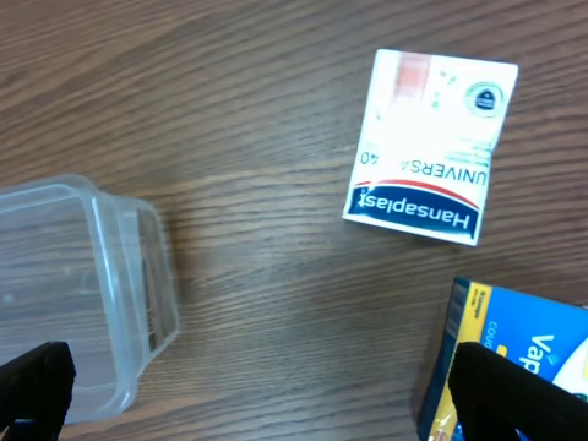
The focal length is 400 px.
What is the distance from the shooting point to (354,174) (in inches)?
9.85

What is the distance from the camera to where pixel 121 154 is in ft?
0.993

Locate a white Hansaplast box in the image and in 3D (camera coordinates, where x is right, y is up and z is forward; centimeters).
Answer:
(431, 147), at (8.0, 4.3, 24.1)

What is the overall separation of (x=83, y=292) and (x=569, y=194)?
1.169 ft

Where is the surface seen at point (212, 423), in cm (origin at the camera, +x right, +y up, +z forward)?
(-6.3, -15.6, 30.0)

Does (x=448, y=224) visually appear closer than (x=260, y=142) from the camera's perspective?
Yes

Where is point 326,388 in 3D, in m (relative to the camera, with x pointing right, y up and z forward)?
(0.023, -0.122, 0.291)

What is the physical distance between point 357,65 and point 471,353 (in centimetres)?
23.6

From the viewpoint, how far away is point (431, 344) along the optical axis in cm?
28.2

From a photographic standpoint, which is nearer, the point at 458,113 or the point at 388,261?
the point at 458,113

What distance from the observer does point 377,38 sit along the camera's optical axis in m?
0.281

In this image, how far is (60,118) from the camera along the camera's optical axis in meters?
0.307

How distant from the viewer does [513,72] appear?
0.777 ft

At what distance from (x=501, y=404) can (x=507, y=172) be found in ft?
0.751

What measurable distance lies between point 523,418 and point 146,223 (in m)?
0.233

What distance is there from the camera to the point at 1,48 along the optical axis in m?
0.311

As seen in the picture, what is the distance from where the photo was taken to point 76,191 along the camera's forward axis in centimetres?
20.0

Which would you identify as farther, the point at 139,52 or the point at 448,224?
the point at 139,52
